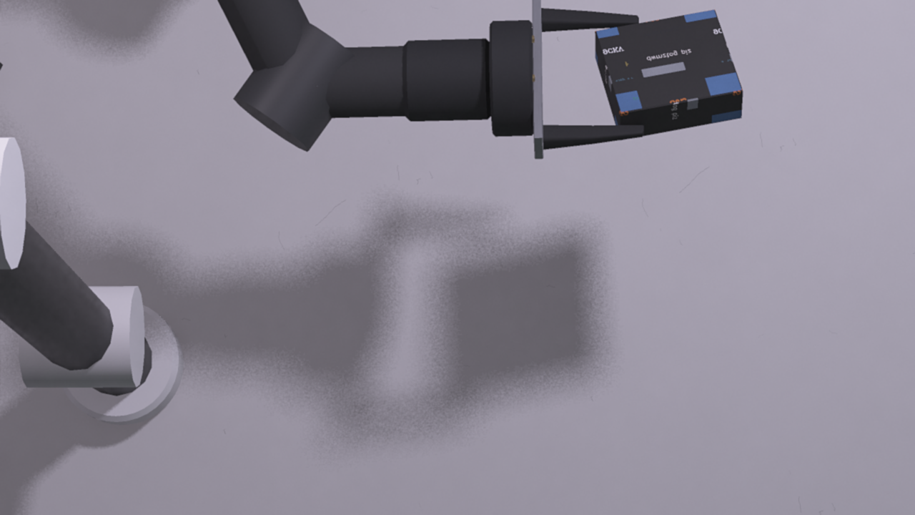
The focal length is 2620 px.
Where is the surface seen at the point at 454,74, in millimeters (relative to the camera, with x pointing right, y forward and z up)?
(-2, 1716, 119)

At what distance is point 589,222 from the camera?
2.000 meters

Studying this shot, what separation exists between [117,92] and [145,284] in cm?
15.1

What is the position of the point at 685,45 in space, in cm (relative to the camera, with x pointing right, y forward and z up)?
(15.1, 173.2, 14.0)

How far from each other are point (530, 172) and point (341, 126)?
14.9cm

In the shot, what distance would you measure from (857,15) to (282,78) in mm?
522

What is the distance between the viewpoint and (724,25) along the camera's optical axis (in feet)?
6.626

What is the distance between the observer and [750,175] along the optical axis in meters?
2.002

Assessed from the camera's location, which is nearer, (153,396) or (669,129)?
(669,129)

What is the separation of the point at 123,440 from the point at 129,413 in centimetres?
4.0

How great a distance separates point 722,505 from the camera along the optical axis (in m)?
1.966

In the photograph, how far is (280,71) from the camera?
172.0cm

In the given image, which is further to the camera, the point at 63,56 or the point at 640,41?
the point at 63,56

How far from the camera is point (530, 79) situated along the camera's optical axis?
1.703m

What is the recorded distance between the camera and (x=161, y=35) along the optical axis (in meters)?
2.031

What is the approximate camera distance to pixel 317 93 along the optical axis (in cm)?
172.1

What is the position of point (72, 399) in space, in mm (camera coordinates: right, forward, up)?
(-287, 1959, -106)

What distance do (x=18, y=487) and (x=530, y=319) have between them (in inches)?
16.02

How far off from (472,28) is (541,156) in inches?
13.22

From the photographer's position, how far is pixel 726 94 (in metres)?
1.706
